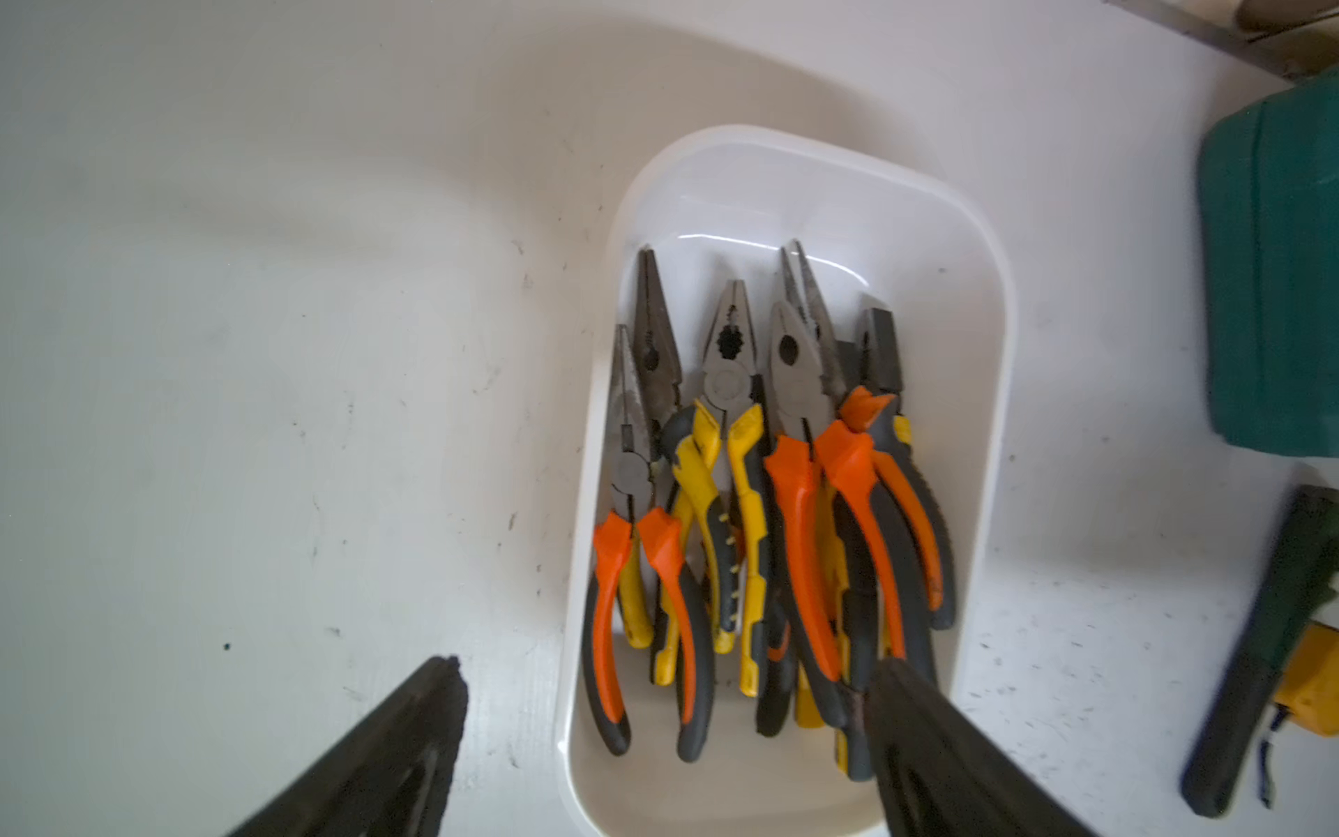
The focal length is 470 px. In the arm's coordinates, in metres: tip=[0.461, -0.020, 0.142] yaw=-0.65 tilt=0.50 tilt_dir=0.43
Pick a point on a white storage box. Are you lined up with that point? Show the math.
White storage box: pixel (741, 190)
Spot straight below the gripper: (609, 546)
Gap right in the picture ≈ 0.055 m
Gap up in the picture ≈ 0.134 m
Picture right, in the arm's axes = (cos(yaw), sin(yaw)) = (cos(-0.65), sin(-0.65)) = (0.796, -0.605)
Picture up, in the arm's axes = (-sin(yaw), cos(yaw)) = (0.605, 0.796)
Move = gap right × picture right + gap up × picture up = 0.055 × (0.796, -0.605) + 0.134 × (0.605, 0.796) = (0.125, 0.073) m
New position = tip + move = (0.461, -0.020) + (0.125, 0.073) = (0.586, 0.053) m
Length of the move = √(0.125² + 0.073²) = 0.145 m
Lined up (within 0.02 m)? 0.145 ≥ 0.02, so no
